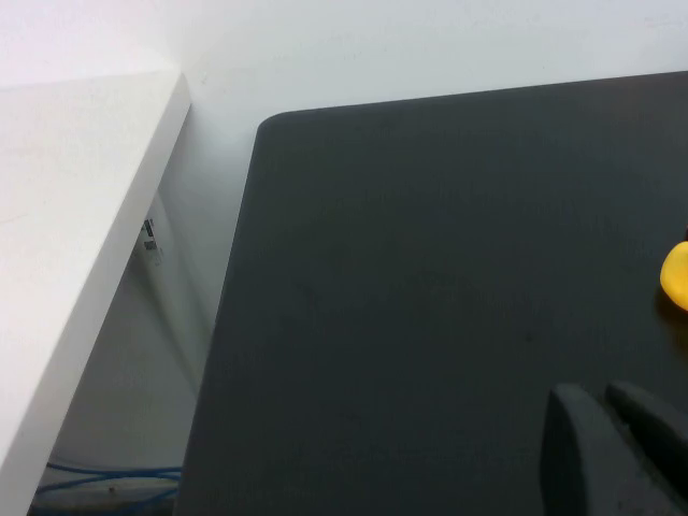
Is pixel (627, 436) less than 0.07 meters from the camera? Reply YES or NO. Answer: NO
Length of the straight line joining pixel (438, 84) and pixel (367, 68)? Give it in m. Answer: 0.074
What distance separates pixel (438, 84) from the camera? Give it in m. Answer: 0.663
